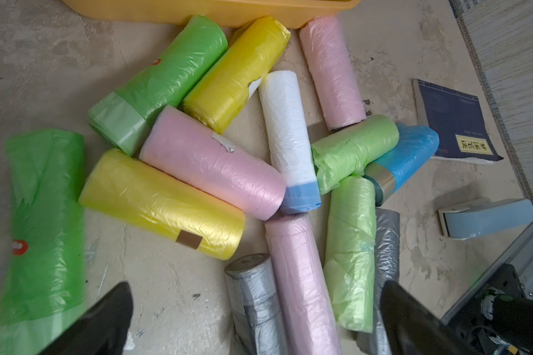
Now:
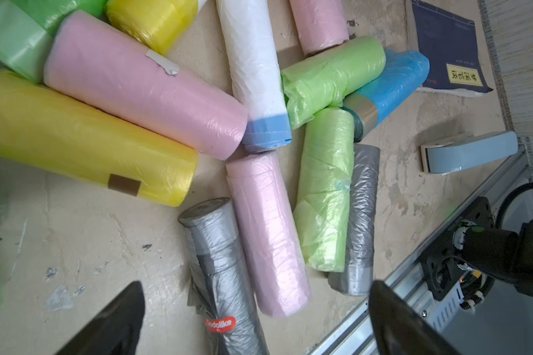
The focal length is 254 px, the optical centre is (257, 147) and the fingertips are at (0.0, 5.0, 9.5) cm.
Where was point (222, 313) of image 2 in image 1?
out of view
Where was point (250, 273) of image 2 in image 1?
[286, 327]
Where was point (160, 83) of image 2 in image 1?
[222, 158]
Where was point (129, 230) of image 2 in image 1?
[183, 279]
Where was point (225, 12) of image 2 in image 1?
[267, 100]
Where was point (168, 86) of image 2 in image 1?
[227, 160]
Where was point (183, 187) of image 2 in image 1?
[234, 243]
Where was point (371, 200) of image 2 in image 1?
[394, 262]
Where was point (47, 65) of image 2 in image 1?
[144, 145]
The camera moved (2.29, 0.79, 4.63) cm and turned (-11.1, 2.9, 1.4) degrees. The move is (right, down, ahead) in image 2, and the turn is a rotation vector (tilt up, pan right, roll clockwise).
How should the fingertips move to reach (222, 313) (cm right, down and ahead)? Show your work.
Match in image 1: out of view, so can't triangulate
Depth by eye ~ 19.3 cm
Right of the camera ~ -2.7 cm
Down from the camera ~ 11.8 cm
Offset = (right, down, depth) - fingertips = (-2.7, 11.8, 19.3) - (0.0, 5.0, 9.5) = (-2.7, 6.8, 9.8) cm
Between the fingers? no
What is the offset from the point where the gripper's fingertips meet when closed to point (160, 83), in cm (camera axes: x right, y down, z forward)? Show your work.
Match in image 1: (222, 158)
Lens distortion: small
With the camera's turn undone = (222, 158) rotated by (11.1, -2.9, -1.4) degrees = (208, 109)
Shift in x = 208 - 160 = 48 px
Pixels from centre = 208 - 257 = -49 px
Depth = (focal length * move right - pixels from centre * move ahead) / shift = (254 * 2.29 - (-49) * 4.63) / 48 = (581.66 - (-226.87)) / 48 = 808.53 / 48 = 16.8 cm
Right of the camera ~ -6.5 cm
Down from the camera ~ -4.0 cm
Offset = (right, down, depth) - fingertips = (-6.5, -4.0, 16.8) - (0.0, 5.0, 9.5) = (-6.5, -9.0, 7.3) cm
Between the fingers? no
